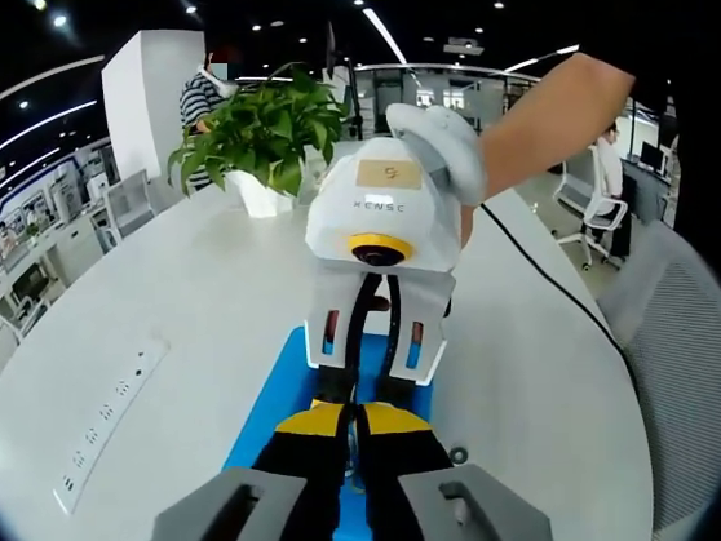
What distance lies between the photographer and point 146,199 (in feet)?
5.75

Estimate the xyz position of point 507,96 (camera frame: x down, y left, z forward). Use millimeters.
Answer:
(-3657, -3080, 4240)

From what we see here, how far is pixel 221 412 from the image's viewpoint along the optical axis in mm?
210

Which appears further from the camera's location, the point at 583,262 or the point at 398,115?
the point at 583,262

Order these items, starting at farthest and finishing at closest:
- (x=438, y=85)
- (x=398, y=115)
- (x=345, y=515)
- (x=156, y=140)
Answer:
(x=438, y=85) → (x=156, y=140) → (x=345, y=515) → (x=398, y=115)

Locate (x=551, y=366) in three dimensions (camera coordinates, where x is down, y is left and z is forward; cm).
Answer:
(9.7, -20.1, 22.3)

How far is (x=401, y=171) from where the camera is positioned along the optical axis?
4.04 inches

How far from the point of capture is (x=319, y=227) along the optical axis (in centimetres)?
11.2

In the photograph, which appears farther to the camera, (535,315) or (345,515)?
(535,315)

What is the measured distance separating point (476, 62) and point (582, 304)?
6094 millimetres

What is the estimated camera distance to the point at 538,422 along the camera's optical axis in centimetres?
17.6

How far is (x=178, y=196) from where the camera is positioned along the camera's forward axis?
2229 mm

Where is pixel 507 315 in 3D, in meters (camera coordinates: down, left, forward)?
(0.052, -0.176, 0.291)

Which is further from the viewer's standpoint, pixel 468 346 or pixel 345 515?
pixel 468 346

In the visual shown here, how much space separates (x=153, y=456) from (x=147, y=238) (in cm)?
68.5

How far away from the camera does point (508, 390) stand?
0.21m

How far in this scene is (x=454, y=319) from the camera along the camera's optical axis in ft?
0.97

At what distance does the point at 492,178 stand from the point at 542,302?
20.5cm

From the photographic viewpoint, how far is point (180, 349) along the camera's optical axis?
0.910 ft

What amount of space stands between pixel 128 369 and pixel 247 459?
0.801 feet

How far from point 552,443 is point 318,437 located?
21.8 centimetres

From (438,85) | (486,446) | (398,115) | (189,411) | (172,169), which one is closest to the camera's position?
(398,115)

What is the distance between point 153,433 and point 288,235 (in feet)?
1.34
